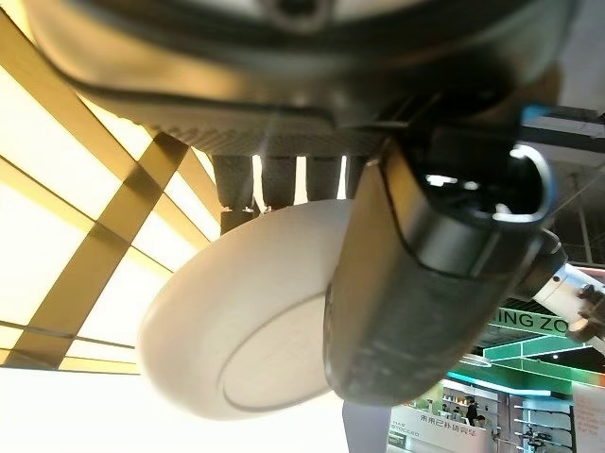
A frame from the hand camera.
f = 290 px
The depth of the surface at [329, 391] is 14.8 cm.
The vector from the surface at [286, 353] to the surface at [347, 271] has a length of 5.2 cm.
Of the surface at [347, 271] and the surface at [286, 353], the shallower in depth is the surface at [347, 271].
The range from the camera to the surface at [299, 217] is 9.1 cm.
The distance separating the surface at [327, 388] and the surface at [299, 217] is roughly 9.0 cm.
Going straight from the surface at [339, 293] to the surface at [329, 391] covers 9.8 cm.
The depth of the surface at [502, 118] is 5.1 cm.
